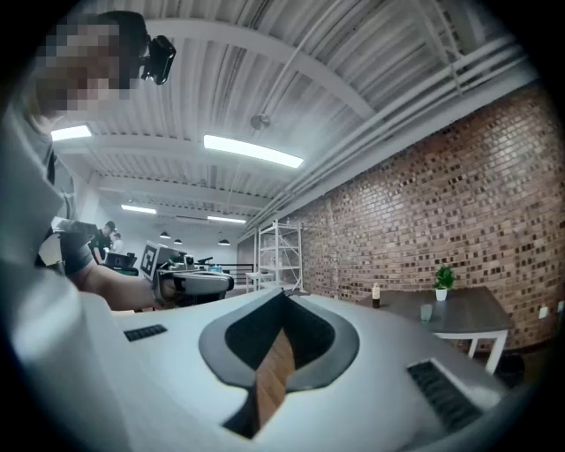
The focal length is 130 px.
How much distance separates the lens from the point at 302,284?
261.4cm

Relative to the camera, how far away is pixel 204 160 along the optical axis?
175.8 cm

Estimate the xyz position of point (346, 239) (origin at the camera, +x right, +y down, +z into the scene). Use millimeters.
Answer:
(955, 252, 1855)

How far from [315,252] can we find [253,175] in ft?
6.706

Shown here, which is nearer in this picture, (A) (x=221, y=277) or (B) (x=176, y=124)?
(A) (x=221, y=277)

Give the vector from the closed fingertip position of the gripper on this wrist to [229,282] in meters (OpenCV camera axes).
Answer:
(-0.079, 0.045, 0.089)

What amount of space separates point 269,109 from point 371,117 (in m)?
1.221

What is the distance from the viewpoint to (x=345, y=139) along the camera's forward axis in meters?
1.366

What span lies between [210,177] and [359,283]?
11.351 ft

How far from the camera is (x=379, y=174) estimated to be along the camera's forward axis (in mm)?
1460

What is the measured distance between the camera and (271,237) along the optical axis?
3341 mm

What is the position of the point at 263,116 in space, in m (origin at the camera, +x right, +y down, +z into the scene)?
(-0.175, -0.993, 1.031)

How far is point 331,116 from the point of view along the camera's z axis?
4.610ft

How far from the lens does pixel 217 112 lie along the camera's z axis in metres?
1.290

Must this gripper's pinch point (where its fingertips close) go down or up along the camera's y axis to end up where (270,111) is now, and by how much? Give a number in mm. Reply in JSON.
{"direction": "up", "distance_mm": 1454}

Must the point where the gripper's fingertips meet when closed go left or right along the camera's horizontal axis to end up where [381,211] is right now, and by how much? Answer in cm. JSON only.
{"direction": "right", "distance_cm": 124.1}

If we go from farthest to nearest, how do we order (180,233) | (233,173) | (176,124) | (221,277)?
1. (180,233)
2. (233,173)
3. (176,124)
4. (221,277)

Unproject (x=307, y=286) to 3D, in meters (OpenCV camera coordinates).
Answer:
(0.508, 1.281, 2.491)

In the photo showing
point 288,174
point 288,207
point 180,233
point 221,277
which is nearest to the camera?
point 221,277

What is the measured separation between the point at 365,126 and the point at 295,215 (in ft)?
7.546

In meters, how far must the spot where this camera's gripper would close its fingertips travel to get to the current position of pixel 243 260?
5.118

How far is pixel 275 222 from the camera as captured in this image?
103.30 inches

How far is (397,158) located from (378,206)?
65.5 cm

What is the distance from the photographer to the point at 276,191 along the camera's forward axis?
11.380 feet

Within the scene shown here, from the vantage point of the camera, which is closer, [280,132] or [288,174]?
[280,132]

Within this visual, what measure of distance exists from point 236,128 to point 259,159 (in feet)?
2.263

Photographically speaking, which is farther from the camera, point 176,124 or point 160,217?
point 160,217
